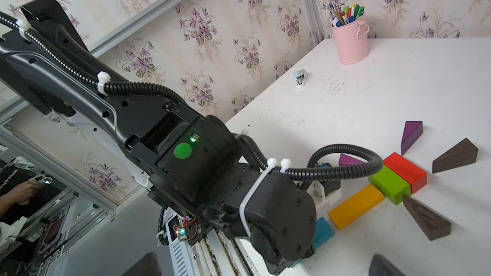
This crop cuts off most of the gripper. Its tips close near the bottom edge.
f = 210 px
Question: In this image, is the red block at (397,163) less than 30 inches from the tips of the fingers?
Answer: yes

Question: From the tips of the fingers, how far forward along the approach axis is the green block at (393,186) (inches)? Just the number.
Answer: 8.4

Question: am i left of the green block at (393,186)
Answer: yes

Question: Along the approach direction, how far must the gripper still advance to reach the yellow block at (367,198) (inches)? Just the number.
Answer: 8.8

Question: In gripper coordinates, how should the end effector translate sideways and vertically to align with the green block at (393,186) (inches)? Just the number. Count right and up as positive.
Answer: (8.3, -4.6)

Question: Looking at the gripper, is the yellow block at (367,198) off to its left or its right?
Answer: right

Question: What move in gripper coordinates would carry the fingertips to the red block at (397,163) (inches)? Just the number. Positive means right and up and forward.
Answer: (9.0, -3.9, 9.7)

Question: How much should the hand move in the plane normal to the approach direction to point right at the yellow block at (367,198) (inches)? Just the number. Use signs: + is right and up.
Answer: (7.1, -5.8)

